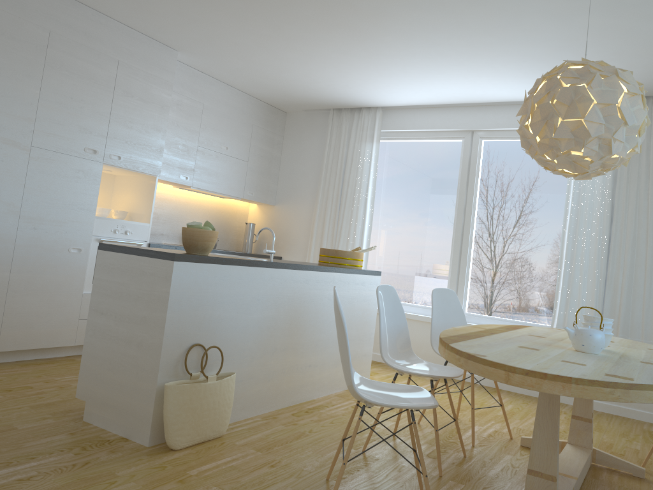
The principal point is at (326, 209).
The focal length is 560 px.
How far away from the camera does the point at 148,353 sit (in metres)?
2.84

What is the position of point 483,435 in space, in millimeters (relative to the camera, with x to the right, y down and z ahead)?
(1011, 1460, 3646)

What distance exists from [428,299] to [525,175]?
156 cm

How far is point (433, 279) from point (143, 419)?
361 centimetres

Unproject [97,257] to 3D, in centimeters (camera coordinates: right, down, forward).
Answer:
(-127, 27, 314)

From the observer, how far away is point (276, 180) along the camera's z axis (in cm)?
683

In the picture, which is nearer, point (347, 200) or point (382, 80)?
point (382, 80)

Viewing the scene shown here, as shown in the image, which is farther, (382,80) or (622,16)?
(382,80)

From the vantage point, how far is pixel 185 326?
2.92m

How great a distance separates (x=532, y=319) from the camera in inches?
206

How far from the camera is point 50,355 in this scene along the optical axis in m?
4.33

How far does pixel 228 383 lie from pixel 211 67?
3.42 meters

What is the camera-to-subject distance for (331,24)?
4121 millimetres

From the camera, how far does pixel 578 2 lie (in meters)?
3.37

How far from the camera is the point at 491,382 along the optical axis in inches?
207

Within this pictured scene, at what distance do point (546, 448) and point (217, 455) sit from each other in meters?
1.51

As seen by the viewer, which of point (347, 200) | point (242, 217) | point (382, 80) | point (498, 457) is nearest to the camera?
point (498, 457)

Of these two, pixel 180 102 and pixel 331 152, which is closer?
pixel 180 102

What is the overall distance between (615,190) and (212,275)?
3.67 metres

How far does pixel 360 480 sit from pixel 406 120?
413 cm

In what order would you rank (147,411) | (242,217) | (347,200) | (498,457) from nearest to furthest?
(147,411), (498,457), (347,200), (242,217)

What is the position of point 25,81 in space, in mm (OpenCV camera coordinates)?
(-2105, -896, 3951)

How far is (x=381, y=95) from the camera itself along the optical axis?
18.8ft
